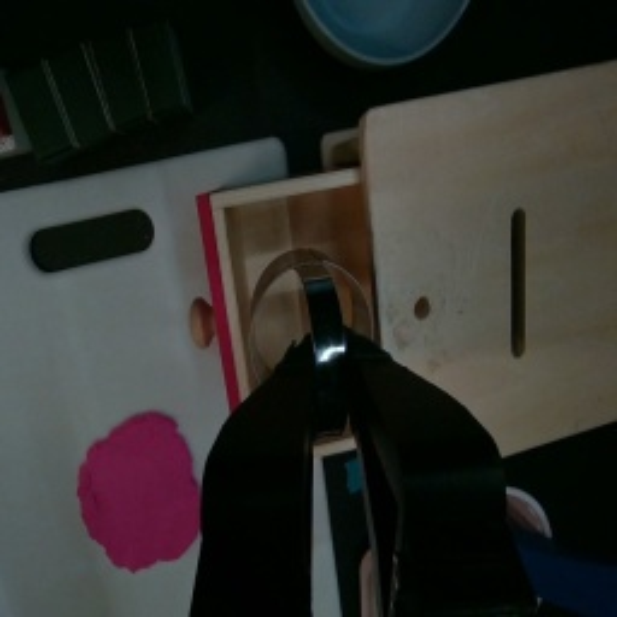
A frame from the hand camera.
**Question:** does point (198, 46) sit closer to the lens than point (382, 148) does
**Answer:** no

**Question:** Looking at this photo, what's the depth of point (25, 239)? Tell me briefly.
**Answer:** Estimated at 26 centimetres.

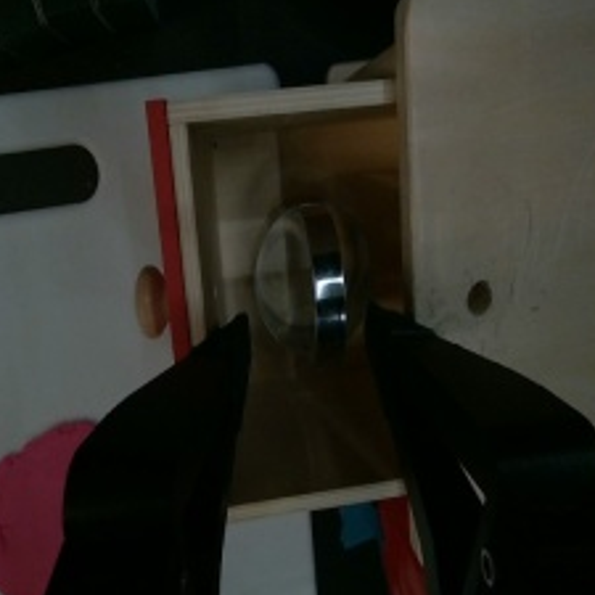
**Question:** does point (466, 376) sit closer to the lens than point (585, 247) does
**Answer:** yes

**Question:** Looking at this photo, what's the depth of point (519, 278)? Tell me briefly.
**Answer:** Estimated at 14 centimetres.

